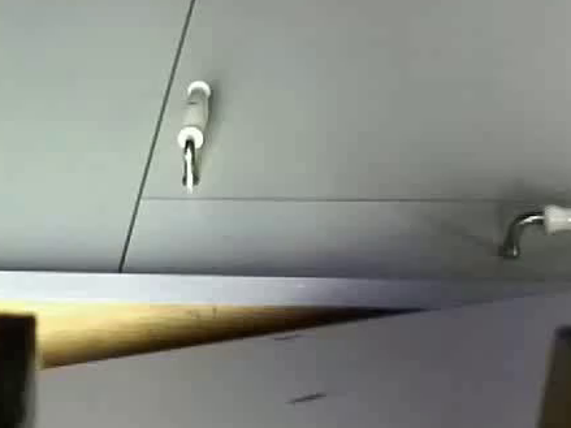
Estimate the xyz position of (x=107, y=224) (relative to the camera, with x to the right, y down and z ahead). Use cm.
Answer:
(-12.4, 0.7, 65.8)

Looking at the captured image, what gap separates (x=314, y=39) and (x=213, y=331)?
511mm

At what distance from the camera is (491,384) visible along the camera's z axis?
0.439 meters

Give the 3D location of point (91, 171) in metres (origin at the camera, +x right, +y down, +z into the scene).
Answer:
(-0.150, -0.034, 0.733)

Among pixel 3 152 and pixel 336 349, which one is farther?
pixel 3 152

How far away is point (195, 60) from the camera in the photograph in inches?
37.44

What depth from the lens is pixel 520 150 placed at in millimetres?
765

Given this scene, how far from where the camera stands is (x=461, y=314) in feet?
1.574

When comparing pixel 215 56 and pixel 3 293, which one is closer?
pixel 3 293

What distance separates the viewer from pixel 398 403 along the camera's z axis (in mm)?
438

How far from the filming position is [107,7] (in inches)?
43.45

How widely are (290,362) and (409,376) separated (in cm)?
5.6

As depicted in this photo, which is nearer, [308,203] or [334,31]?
[308,203]

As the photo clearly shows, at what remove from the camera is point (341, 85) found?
88.6 centimetres

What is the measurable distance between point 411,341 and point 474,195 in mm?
251

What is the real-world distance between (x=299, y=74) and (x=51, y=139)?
25.1cm

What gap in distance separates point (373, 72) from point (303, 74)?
2.49 inches

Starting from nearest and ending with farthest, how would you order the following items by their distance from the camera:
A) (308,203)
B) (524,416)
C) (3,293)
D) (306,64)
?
(524,416) → (3,293) → (308,203) → (306,64)

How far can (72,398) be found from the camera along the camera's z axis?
479 millimetres

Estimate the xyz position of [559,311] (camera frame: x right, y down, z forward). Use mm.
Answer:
(121, 45, 466)

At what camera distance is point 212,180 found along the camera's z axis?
2.359 ft

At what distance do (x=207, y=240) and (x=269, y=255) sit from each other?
0.045 m

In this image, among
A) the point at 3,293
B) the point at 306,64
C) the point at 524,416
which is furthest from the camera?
the point at 306,64
